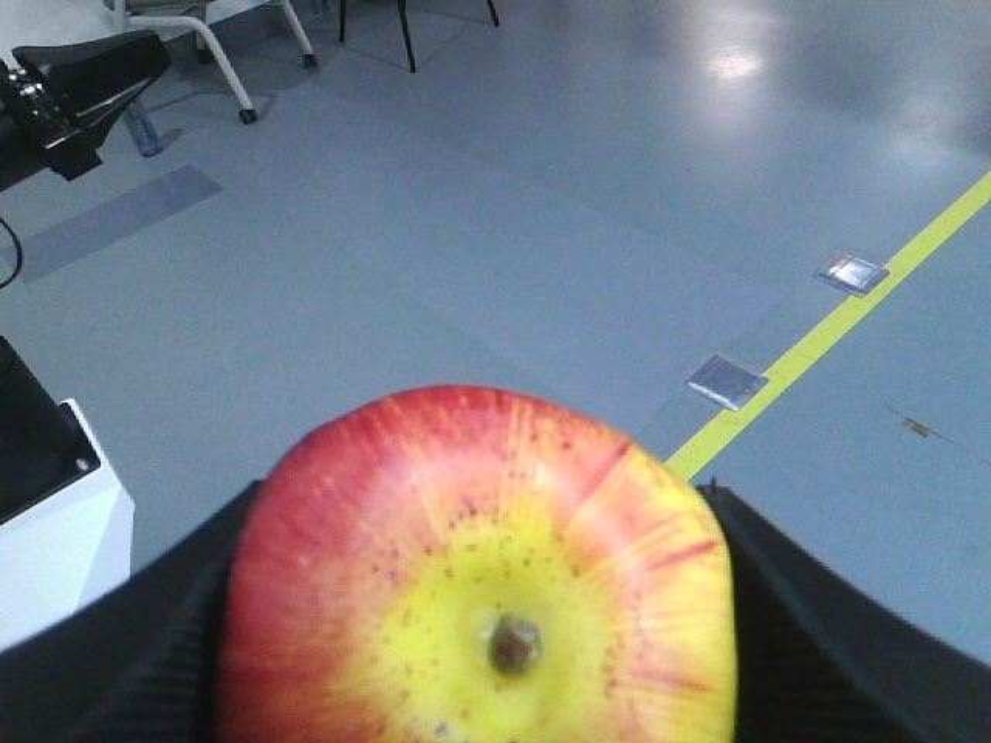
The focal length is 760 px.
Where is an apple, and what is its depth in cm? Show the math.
Position in the image: (469, 565)
Opposite edges: (233, 564), (728, 564)
Span in pixels = 728 - 233 = 495 px
Real span ≈ 6.2 cm
Depth = focal length × real span / span in pixels = 760 × 6.2 / 495 = 9.5 cm
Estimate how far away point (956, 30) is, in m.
2.60
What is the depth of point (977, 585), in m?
1.18
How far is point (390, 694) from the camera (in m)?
0.09
